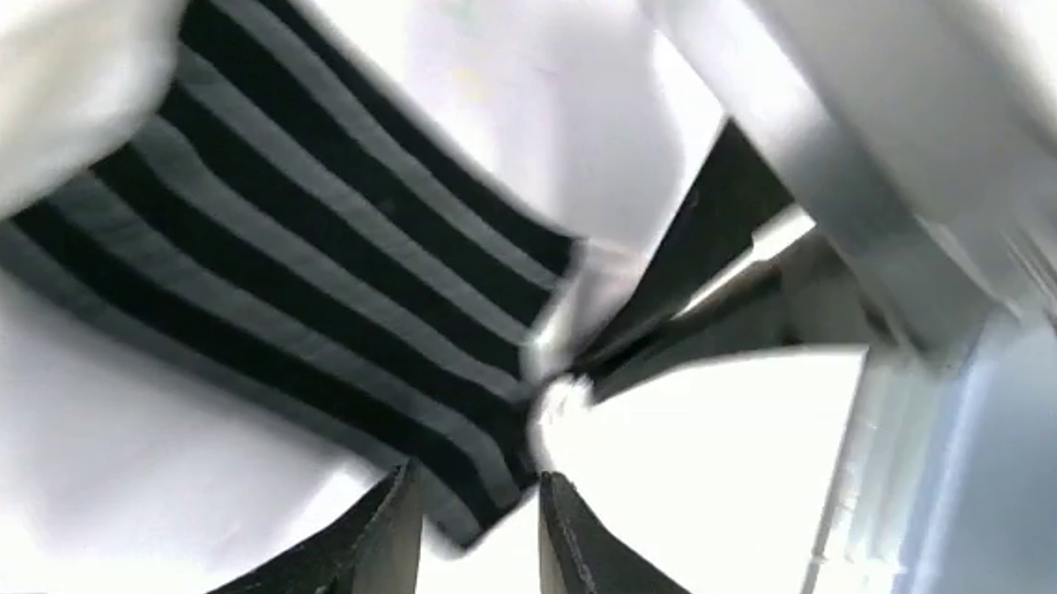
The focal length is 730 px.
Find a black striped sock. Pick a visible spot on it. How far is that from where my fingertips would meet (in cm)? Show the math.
Where the fingertips would meet: at (480, 486), depth ≈ 14.9 cm
Black striped sock: at (281, 241), depth ≈ 16.7 cm
Ahead = object depth - fingertip depth = 16.7 - 14.9 = 1.8 cm
Right of the fingertips ≈ -4.6 cm
Down from the fingertips ≈ -5.4 cm
Total distance = sqrt(ahead^2 + right^2 + down^2) = sqrt(1.8^2 + (-4.6)^2 + (-5.4)^2) = 7.3 cm
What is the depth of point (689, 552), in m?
0.26
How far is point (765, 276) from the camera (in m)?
0.14
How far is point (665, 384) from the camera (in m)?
0.24
